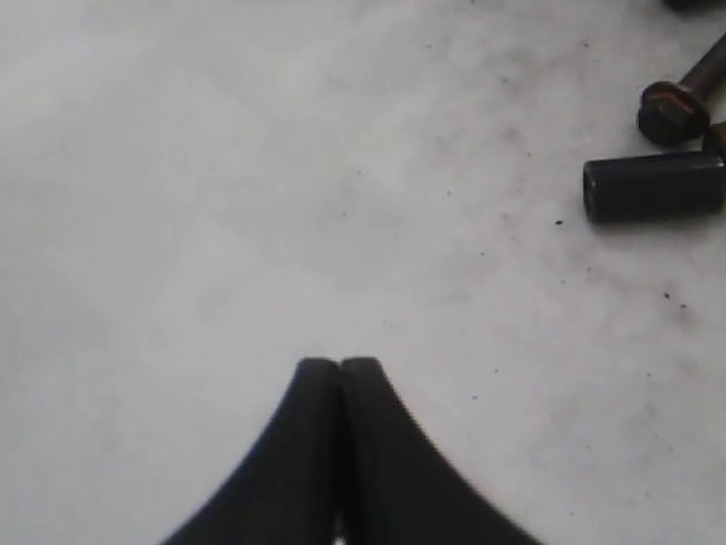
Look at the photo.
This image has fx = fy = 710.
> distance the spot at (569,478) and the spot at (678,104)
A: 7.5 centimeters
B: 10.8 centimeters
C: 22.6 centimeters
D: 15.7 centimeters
B
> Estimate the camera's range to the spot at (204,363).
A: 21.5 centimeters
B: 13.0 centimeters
A
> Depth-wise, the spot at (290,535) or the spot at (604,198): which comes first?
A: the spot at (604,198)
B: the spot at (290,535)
B
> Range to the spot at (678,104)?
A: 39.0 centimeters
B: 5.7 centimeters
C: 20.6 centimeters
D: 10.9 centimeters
C
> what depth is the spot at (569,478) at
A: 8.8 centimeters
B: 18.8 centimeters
B
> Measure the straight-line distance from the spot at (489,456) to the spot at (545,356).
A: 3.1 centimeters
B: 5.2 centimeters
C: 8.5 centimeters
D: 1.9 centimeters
A
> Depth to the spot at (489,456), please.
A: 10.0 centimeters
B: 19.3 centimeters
B
